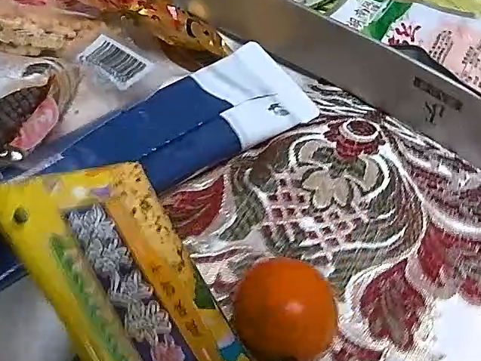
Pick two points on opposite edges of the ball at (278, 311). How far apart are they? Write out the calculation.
Real size ≈ 3.1 cm
Edges: (233, 307), (338, 318)
Size in pixels = sqrt((338 - 233)^2 + (318 - 307)^2) = 106 px
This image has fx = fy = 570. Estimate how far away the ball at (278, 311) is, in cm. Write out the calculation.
Depth = focal length * real size / size in pixels = 570 * 3.1 / 106 = 16.7 cm
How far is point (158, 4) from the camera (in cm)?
25.9
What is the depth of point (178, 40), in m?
0.252
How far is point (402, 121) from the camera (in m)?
0.246
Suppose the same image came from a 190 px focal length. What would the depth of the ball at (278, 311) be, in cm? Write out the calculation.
Depth = focal length * real size / size in pixels = 190 * 3.1 / 106 = 5.6 cm
